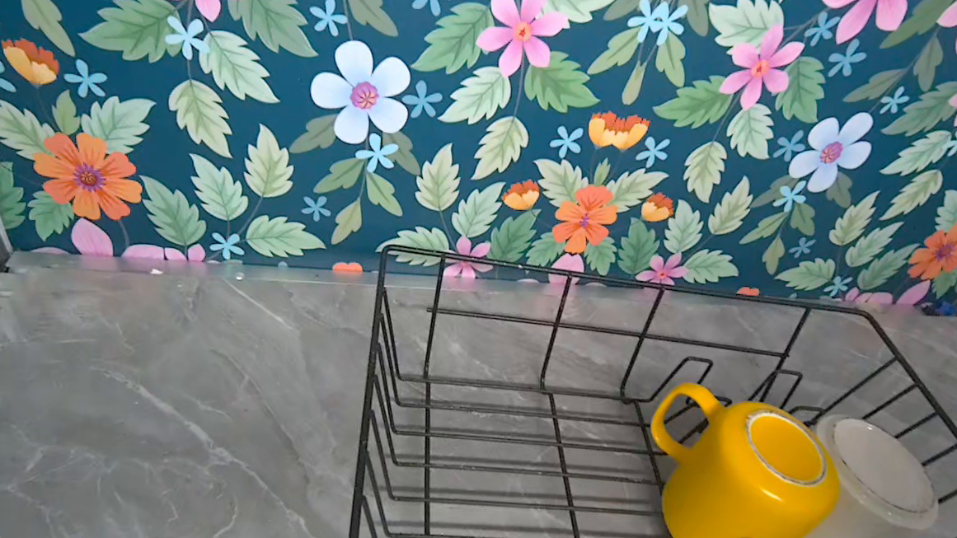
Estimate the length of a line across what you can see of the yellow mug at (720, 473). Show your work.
Real span ≈ 11.3 cm
Edges: (662, 496), (815, 437)
Span in the image = √((815 - 662)² + (496 - 437)²) = 164 px
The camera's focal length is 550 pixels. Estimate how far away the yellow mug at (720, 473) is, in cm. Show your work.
Distance from the camera = focal length · real span / span in the image = 550 · 11.3 / 164 = 37.9 cm
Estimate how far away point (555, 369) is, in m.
0.540
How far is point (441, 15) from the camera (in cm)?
46.5
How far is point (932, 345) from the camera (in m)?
0.683
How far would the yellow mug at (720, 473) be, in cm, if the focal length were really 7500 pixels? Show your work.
Distance from the camera = focal length · real span / span in the image = 7500 · 11.3 / 164 = 516.8 cm
